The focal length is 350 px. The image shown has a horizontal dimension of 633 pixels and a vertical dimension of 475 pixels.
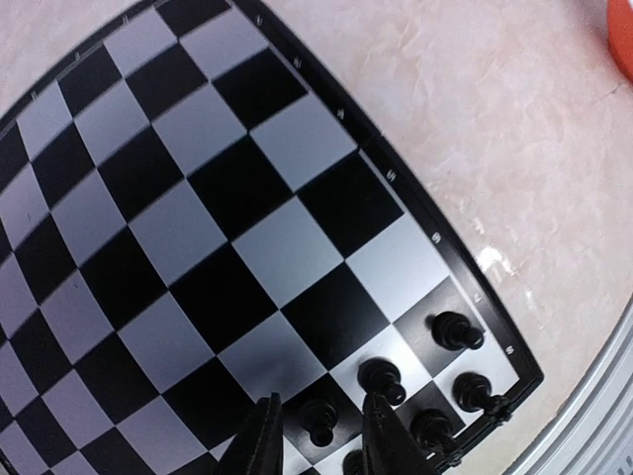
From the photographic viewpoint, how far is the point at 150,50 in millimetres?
137

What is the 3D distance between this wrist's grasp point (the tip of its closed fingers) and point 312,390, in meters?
0.037

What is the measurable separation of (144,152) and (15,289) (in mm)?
96

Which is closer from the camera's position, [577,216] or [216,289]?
[216,289]

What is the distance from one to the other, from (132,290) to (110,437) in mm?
72

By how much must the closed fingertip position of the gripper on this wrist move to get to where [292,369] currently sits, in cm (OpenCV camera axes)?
(-1.1, 0.1, 3.6)

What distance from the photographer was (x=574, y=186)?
0.538 ft

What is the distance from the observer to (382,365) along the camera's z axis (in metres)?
0.129

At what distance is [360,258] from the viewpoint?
13.6 centimetres

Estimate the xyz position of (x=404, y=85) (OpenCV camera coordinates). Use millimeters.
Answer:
(43, -77, 161)

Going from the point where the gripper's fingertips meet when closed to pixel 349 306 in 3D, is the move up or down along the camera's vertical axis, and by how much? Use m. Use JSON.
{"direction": "up", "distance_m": 0.024}

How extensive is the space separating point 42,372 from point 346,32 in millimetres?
230

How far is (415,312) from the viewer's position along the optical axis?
13.6 centimetres

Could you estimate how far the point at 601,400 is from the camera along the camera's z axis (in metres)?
0.154

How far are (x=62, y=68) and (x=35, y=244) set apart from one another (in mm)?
92

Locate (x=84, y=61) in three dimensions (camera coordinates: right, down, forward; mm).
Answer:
(-119, -90, 135)

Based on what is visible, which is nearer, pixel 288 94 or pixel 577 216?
pixel 288 94

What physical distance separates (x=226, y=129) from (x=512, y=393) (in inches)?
6.87

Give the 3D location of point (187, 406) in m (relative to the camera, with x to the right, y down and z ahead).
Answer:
(-0.054, 0.069, 0.126)

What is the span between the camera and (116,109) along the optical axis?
0.134 meters

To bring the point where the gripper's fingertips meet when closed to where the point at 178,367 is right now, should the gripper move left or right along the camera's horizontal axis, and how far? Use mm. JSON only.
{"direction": "left", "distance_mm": 57}

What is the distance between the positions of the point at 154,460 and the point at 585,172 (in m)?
0.275

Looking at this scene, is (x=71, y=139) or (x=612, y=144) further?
(x=612, y=144)

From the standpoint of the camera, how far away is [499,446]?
0.149m

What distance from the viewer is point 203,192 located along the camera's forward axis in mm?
134
